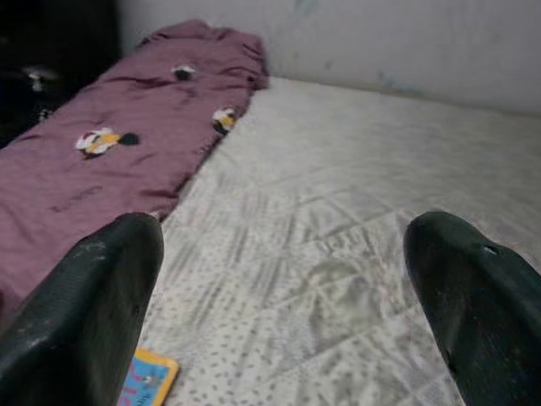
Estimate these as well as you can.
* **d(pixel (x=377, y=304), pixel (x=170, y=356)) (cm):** 30.0
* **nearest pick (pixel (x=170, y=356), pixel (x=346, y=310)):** pixel (x=170, y=356)
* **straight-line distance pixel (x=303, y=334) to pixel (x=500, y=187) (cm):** 63.6
